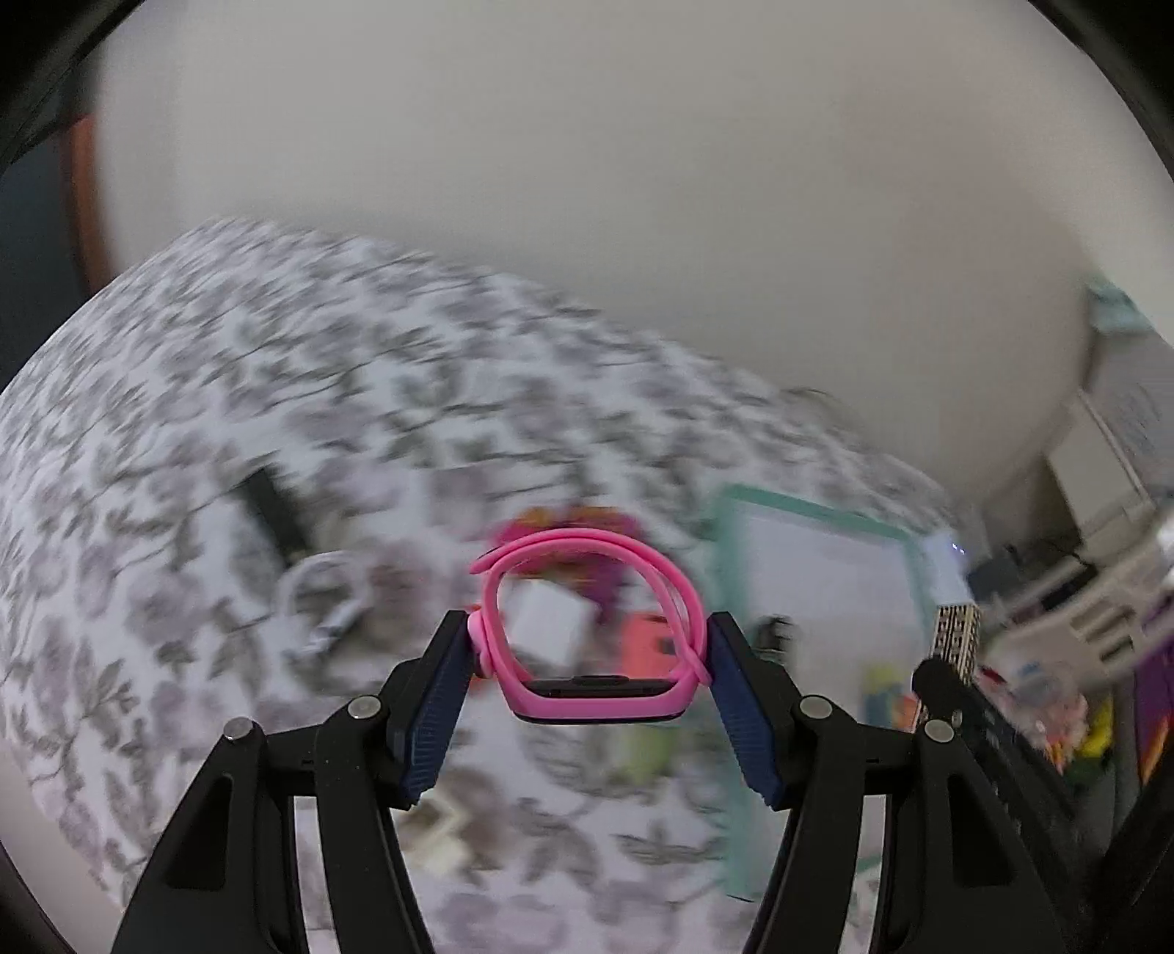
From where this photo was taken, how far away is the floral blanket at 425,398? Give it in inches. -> 13.3in
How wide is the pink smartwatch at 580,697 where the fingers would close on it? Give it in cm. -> 6.1cm
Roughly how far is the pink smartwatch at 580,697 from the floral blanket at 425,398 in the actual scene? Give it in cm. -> 29.4cm
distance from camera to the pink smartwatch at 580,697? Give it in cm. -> 10.5cm
